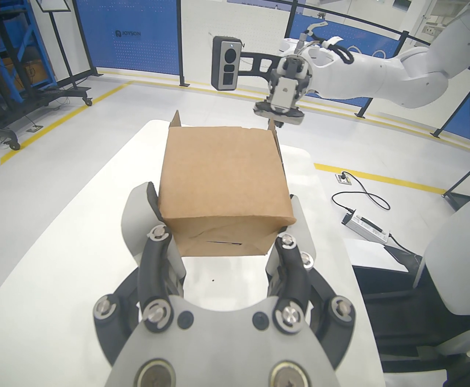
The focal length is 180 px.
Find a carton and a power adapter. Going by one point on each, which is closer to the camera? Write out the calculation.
Carton: at (223, 175), depth ≈ 11.0 cm
Power adapter: at (365, 227), depth ≈ 110.7 cm
Depths: 11.0 < 110.7
Closer: carton
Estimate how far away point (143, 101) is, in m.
2.210
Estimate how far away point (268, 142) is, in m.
0.129
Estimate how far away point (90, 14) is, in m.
2.173
